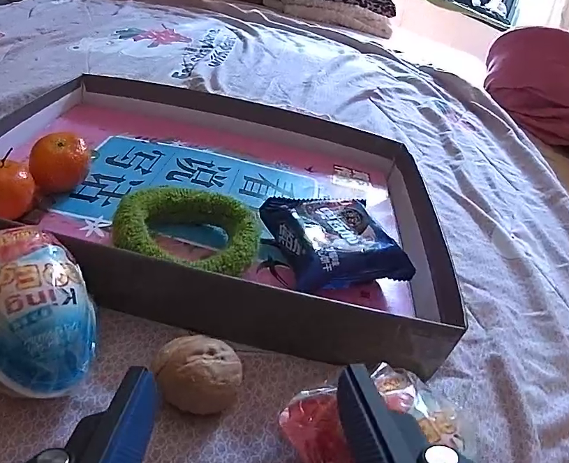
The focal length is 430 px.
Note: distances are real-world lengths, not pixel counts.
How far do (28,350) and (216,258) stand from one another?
95mm

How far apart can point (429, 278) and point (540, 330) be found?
0.093 meters

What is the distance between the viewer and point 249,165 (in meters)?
0.318

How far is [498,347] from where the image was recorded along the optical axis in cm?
21.7

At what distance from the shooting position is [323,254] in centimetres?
20.7

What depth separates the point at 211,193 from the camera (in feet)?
0.765

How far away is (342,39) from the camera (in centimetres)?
78.8

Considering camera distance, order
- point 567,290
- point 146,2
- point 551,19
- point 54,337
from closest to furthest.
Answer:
point 54,337, point 567,290, point 146,2, point 551,19

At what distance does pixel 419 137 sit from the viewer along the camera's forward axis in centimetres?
47.6

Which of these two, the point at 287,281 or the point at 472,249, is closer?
the point at 287,281

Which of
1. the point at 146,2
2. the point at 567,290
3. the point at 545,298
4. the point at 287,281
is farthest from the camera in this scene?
the point at 146,2

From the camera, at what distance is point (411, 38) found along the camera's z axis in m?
1.299

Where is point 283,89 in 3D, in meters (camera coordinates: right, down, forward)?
(0.001, -0.171, 0.495)

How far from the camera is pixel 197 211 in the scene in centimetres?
23.1

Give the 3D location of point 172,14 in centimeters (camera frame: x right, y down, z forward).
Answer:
(-19.9, -40.9, 70.7)

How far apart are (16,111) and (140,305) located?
0.201 m

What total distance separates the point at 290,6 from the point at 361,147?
903 mm

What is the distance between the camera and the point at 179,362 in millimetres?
139

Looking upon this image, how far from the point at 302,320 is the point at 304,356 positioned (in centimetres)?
2.2

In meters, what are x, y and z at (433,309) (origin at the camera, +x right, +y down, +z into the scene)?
(0.079, 0.040, 0.215)

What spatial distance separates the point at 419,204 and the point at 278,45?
0.458m

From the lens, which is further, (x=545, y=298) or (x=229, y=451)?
(x=545, y=298)

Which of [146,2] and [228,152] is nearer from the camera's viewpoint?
[228,152]
